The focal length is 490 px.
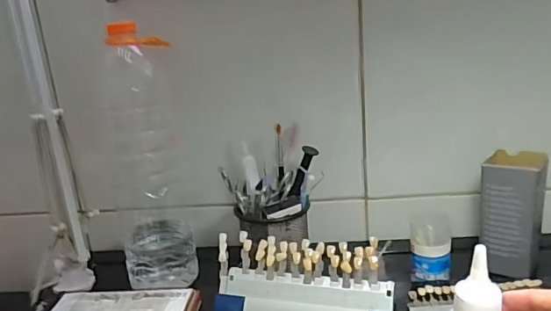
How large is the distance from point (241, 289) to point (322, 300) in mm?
83

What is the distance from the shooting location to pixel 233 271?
511mm

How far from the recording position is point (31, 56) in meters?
0.504

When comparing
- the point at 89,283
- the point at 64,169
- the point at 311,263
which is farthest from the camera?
the point at 89,283

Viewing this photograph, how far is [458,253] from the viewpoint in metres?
0.570

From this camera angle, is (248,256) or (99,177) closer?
(248,256)

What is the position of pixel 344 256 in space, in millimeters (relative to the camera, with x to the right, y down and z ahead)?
(67, 98, 482)

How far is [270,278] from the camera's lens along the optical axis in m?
0.498

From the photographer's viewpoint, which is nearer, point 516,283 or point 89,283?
point 516,283

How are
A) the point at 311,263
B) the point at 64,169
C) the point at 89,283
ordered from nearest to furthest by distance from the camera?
the point at 311,263
the point at 64,169
the point at 89,283

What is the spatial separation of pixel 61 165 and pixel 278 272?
263 mm

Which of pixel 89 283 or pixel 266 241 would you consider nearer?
pixel 266 241

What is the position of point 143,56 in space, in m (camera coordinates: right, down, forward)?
(-0.146, -0.109, 0.545)

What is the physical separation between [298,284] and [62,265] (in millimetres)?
303

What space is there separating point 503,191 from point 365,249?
17.9 cm

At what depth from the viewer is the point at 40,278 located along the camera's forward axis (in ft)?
1.984

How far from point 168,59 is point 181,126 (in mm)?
79

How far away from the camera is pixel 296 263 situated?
1.614 ft

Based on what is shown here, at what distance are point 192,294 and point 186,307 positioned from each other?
0.022m

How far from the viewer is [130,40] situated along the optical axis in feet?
1.776

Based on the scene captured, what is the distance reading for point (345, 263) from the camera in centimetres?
47.9

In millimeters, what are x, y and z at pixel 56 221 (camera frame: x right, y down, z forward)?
(-241, 73, 541)

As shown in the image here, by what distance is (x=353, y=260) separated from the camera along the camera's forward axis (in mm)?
478
